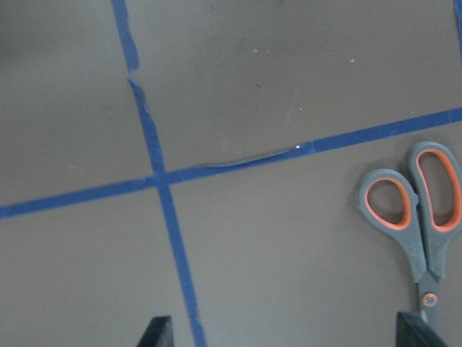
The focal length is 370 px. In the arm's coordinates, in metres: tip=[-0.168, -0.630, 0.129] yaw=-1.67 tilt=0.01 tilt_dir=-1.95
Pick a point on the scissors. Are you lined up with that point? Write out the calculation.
Scissors: pixel (424, 239)
Spot straight below the gripper: (270, 247)
Error right in the image ≈ 0.119 m
Error up in the image ≈ 0.004 m
Image right, in the arm's axes = (cos(yaw), sin(yaw)) = (cos(-1.67), sin(-1.67)) = (-0.099, -0.995)
Image up, in the arm's axes = (-sin(yaw), cos(yaw)) = (0.995, -0.099)
Move = error right · image right + error up · image up = 0.119 · (-0.099, -0.995) + 0.004 · (0.995, -0.099) = (-0.008, -0.119) m
Goal = tip + move = (-0.168, -0.630) + (-0.008, -0.119) = (-0.176, -0.749) m
Length of the move = √((-0.008)² + (-0.119)²) = 0.119 m
Lined up (within 0.02 m)? 0.119 ≥ 0.02, so no
